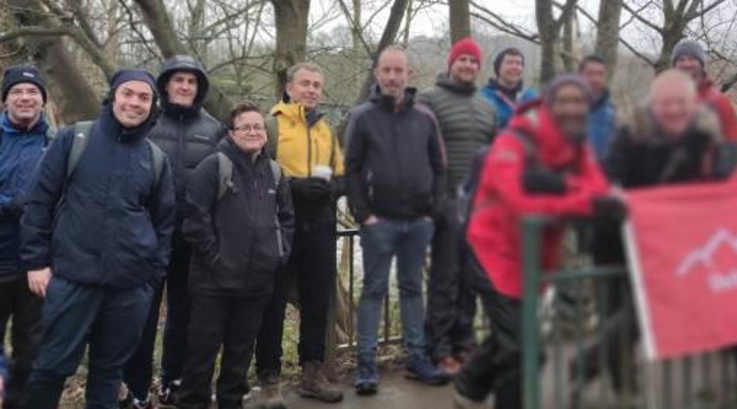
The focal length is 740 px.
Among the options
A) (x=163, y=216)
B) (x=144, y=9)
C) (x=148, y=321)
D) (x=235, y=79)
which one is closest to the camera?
(x=163, y=216)

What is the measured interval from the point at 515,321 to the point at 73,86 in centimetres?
540

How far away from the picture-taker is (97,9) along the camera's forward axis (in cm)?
1327

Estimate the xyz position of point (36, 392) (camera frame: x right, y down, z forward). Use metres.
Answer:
(-1.57, 0.88, 3.58)

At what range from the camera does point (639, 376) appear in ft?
7.48

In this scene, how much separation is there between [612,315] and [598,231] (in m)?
0.28

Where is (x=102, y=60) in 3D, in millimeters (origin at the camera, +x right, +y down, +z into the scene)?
(-1903, -1034, 5215)

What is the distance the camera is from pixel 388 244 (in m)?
3.41

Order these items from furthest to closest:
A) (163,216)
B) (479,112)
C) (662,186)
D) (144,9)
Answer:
1. (144,9)
2. (163,216)
3. (479,112)
4. (662,186)

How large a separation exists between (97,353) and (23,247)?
0.66 m

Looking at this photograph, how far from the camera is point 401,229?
129 inches

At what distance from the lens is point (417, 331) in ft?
11.9

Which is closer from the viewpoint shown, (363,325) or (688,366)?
(688,366)

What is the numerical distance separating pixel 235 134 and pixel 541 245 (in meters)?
2.13

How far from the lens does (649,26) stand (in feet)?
27.5

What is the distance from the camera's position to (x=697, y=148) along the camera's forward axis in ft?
7.08

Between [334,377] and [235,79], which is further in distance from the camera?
[235,79]

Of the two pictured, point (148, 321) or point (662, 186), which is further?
point (148, 321)

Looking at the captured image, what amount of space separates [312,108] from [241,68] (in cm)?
508

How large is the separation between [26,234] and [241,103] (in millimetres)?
1233

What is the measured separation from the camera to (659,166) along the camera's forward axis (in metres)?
2.15

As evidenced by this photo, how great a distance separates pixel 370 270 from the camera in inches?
147

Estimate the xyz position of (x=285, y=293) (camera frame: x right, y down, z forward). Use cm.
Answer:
(-49, 52, 439)
